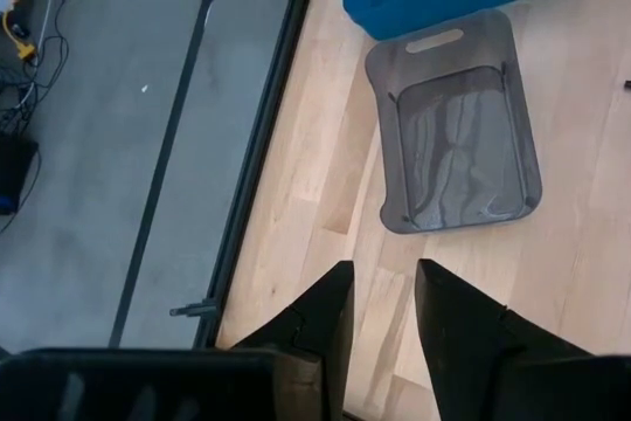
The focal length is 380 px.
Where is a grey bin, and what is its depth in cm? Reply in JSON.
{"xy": [457, 142], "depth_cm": 41.8}
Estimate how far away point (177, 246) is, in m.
1.771
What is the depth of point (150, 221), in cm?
186.8
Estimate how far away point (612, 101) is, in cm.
36.1
